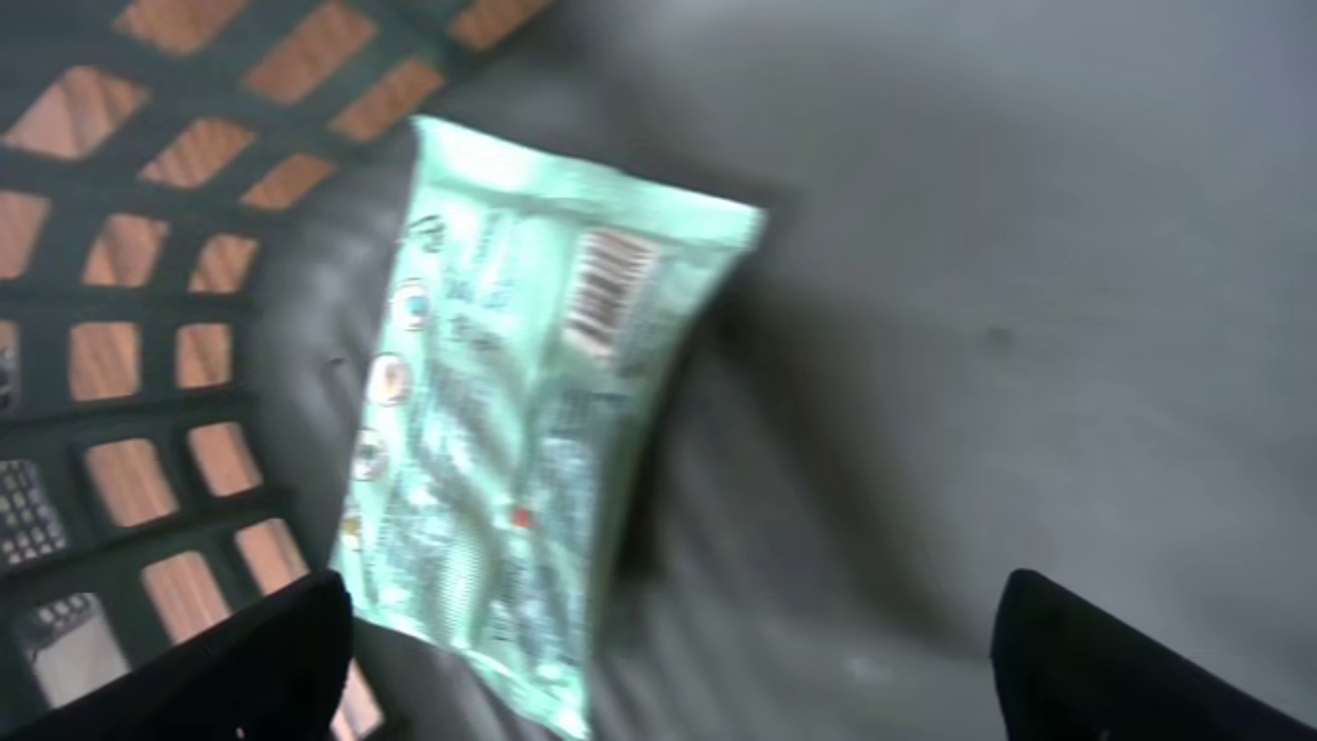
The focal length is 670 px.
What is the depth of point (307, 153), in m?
0.160
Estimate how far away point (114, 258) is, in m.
0.148
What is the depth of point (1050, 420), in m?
0.148
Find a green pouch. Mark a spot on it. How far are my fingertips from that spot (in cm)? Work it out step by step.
Where the fingertips would meet: at (655, 609), depth ≈ 9.5 cm
Green pouch: at (564, 264), depth ≈ 15.2 cm
Ahead = object depth - fingertip depth = 15.2 - 9.5 = 5.7 cm
Right of the fingertips ≈ -2.1 cm
Down from the fingertips ≈ -5.8 cm
Total distance = √(ahead² + right² + down²) = √(5.7² + (-2.1)² + (-5.8)²) = 8.4 cm
